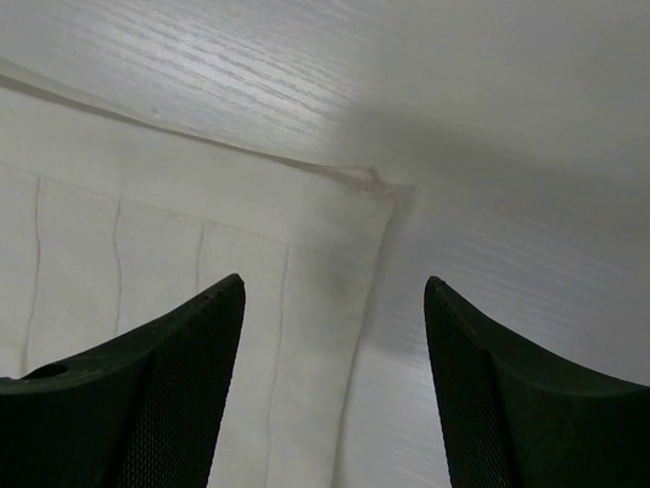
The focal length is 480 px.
how far between the surface at column 223, row 90 and the surface at column 62, row 386
Use a full sentence.
The estimated distance from the surface at column 62, row 386 to the surface at column 223, row 90 is 14.0 centimeters.
Which is the more faraway one, the surface at column 62, row 386 or the surface at column 146, row 62? Use a full sentence.
Given the surface at column 62, row 386 and the surface at column 146, row 62, the farther one from the lens is the surface at column 146, row 62.
Tell me the distance from the viewpoint to the surface at column 223, row 90. Use a full sentence.
The camera sees the surface at column 223, row 90 at a depth of 18.1 centimeters.
At what distance from the camera does the surface at column 33, row 281 appear? Use a full sentence.
The distance between the lens and the surface at column 33, row 281 is 22.1 centimeters.
Quick one: depth of the surface at column 251, row 201? Use a full sentence.
The distance from the camera to the surface at column 251, row 201 is 19.1 centimeters.
Find the distance between the surface at column 474, row 390 and the surface at column 33, row 281. Use a full sentence.
Measured in 3D, the distance from the surface at column 474, row 390 to the surface at column 33, row 281 is 20.8 centimeters.
What distance is the surface at column 474, row 390 from the camera at? Use a full sentence.
The surface at column 474, row 390 is at a depth of 8.5 centimeters.
